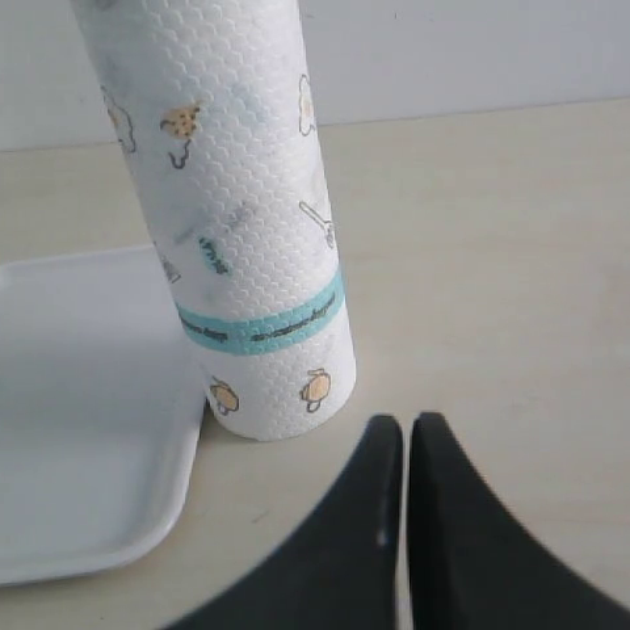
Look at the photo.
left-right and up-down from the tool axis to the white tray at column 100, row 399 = 18 centimeters left, 12 centimeters down
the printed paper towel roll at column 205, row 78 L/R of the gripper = left
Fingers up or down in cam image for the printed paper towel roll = up
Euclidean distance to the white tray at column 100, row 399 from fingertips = 31 centimeters
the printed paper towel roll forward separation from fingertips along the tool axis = 14 centimeters
